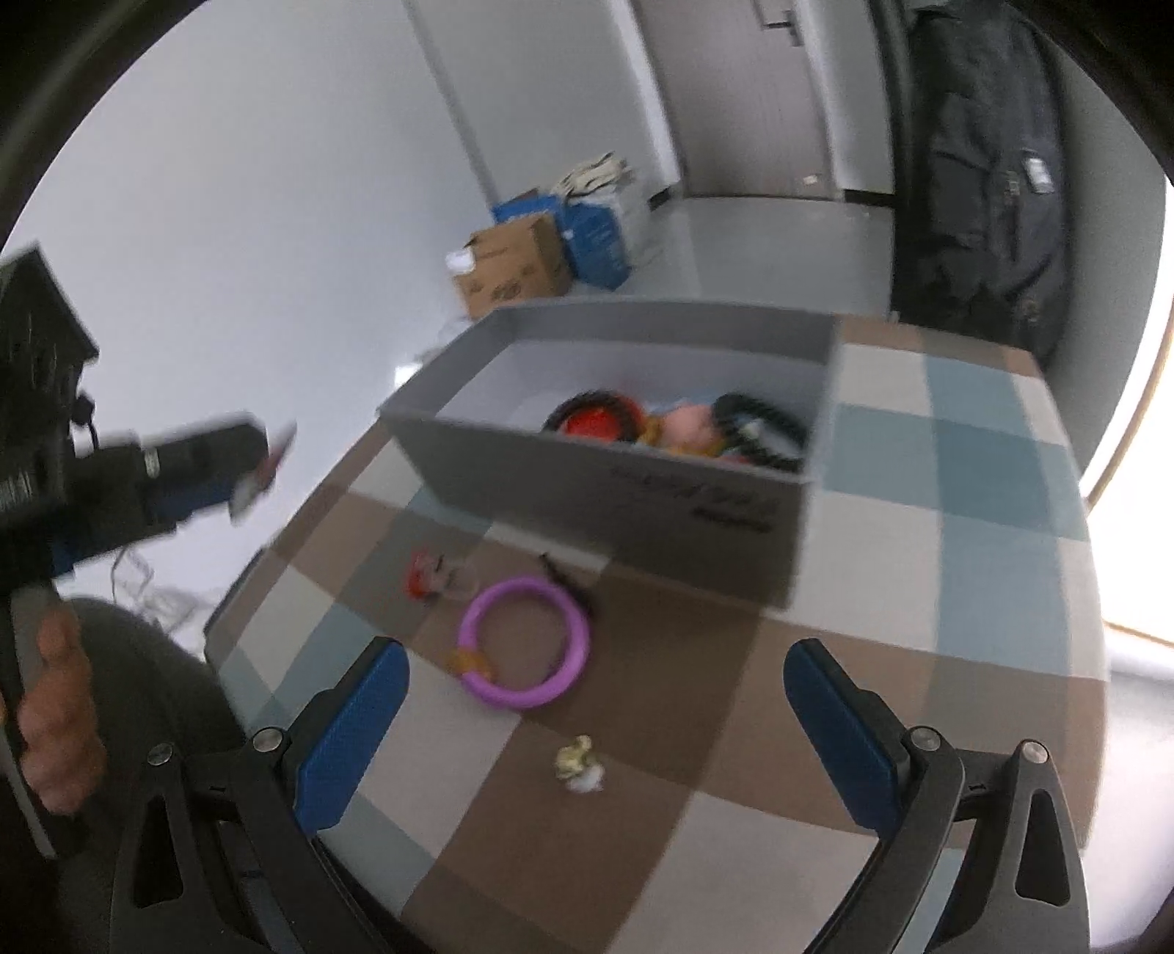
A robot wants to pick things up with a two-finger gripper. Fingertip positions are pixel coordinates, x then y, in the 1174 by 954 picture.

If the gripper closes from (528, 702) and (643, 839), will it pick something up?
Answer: No

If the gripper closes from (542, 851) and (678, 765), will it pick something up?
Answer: No

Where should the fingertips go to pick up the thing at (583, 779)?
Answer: [[528, 764], [639, 768]]

